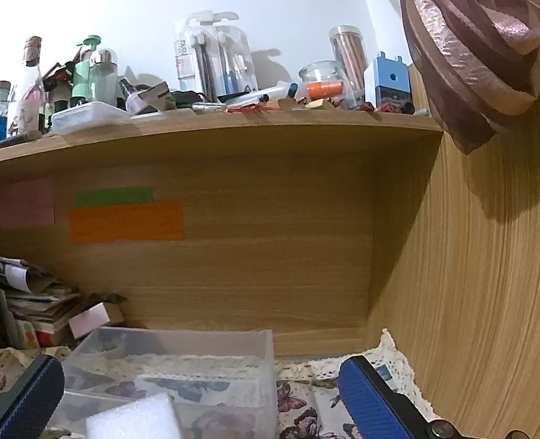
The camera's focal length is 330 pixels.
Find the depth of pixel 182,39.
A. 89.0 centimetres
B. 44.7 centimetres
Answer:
B
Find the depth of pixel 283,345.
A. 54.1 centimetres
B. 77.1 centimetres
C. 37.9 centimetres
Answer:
A
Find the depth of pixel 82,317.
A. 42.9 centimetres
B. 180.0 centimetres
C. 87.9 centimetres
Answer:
A
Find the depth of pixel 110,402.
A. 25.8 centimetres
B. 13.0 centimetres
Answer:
A
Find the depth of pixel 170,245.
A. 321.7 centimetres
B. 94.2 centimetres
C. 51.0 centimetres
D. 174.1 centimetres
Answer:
C
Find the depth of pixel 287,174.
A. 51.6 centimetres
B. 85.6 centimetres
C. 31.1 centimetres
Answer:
A
